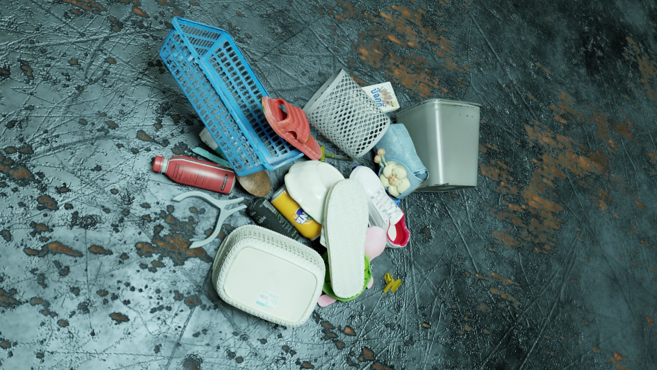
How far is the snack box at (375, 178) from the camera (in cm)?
126.7
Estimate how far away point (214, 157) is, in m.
1.06
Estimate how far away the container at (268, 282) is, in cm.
101.2
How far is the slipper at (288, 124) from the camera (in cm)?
112.0
